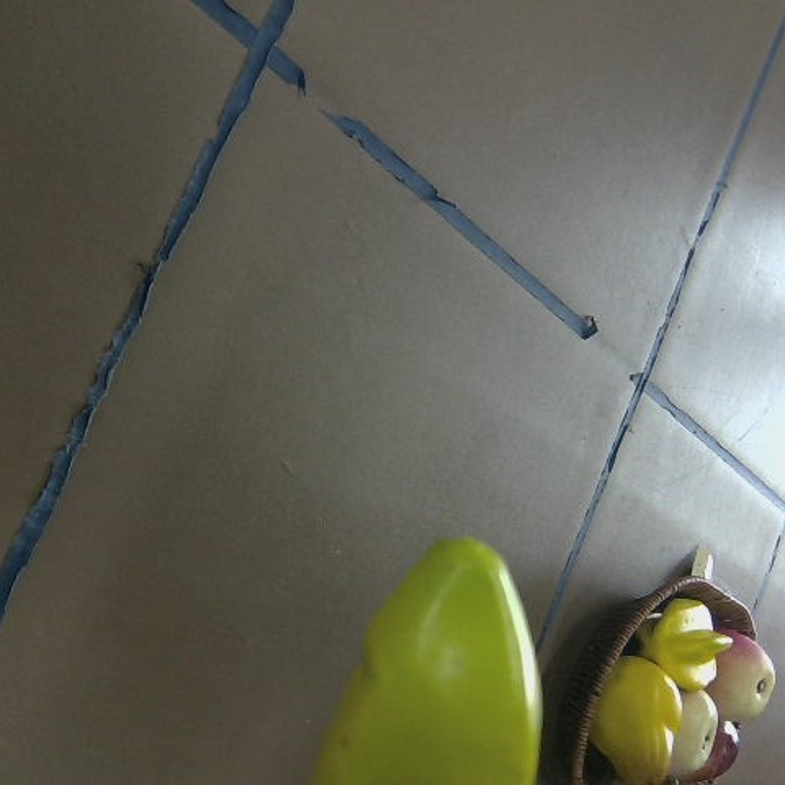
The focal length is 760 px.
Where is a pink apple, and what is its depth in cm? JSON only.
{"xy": [740, 690], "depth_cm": 65.8}
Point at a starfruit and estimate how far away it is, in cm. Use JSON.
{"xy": [679, 638], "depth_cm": 59.9}
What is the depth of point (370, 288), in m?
0.396
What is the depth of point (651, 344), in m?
0.590
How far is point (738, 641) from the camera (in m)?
0.682
